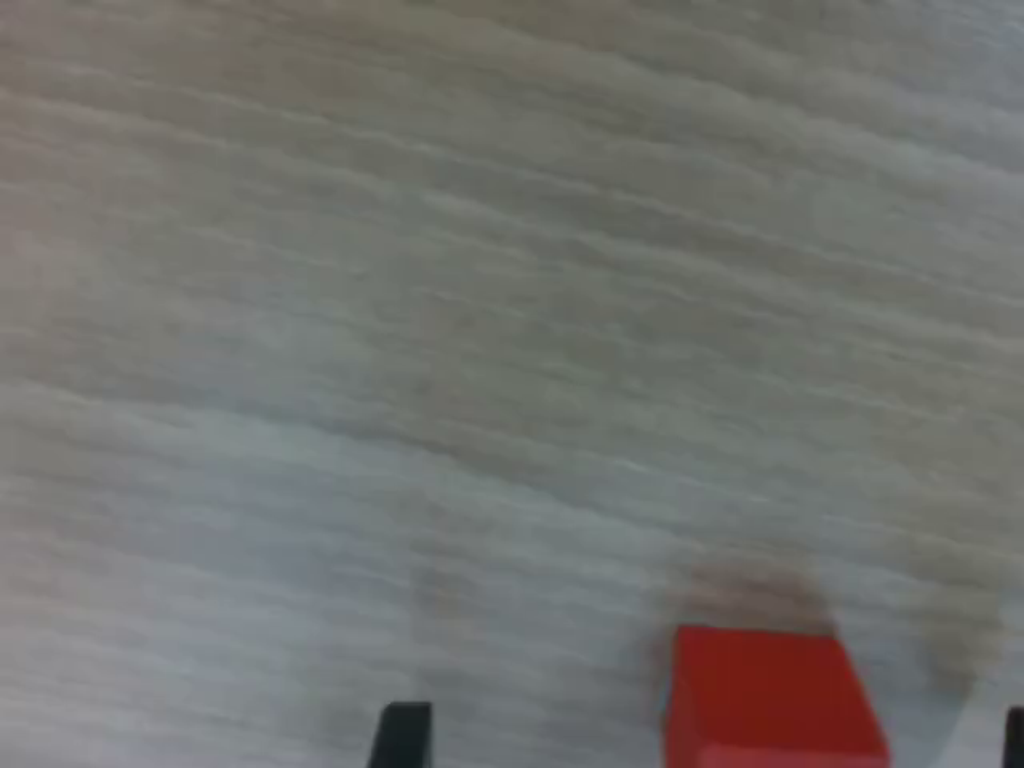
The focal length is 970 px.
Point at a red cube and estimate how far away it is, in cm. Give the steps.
Location: (762, 700)
Edges: (671, 697), (866, 697)
Apparent span = 866 − 671 = 195 px
Actual span ≈ 2.8 cm
Depth = focal length × actual span / apparent span = 970 × 2.8 / 195 = 13.9 cm
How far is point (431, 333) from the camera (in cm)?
13.6
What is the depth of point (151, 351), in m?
0.139
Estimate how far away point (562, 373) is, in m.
0.137
